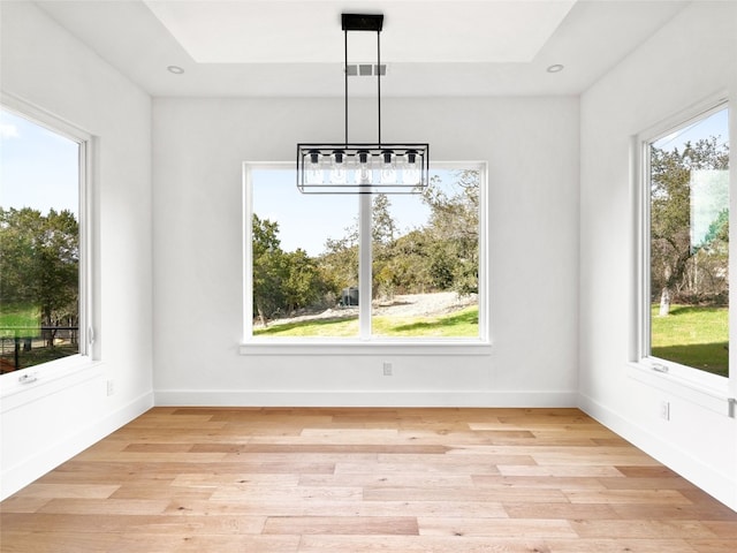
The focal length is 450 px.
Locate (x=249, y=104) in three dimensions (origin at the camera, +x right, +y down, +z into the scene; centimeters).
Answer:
(-103, -149, 391)

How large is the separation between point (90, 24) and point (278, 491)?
2.99 meters

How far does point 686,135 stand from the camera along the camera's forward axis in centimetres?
276

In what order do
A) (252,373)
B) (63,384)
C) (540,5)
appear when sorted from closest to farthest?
(540,5) → (63,384) → (252,373)

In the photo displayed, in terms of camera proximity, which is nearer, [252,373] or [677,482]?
[677,482]

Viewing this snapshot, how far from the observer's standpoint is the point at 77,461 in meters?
2.85

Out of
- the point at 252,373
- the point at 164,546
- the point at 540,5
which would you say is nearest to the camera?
the point at 164,546

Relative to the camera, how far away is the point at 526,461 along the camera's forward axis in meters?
2.84

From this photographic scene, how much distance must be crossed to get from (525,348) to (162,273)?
3227 mm

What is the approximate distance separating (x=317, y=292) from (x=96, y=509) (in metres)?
2.27

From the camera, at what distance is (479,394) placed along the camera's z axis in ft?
12.9

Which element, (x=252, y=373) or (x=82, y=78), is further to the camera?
(x=252, y=373)

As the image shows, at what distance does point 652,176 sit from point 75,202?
396cm

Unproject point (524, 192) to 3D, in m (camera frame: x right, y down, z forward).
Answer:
(1.35, -0.72, 3.91)

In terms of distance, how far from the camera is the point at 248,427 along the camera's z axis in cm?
344

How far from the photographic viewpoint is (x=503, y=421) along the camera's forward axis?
3580mm

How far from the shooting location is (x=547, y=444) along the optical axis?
123 inches

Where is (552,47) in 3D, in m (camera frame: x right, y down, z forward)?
(1.24, -1.54, 3.03)

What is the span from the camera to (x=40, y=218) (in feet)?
9.17

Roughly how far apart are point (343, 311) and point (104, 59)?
2654mm

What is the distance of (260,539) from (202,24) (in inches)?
107

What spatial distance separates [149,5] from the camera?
7.93 ft
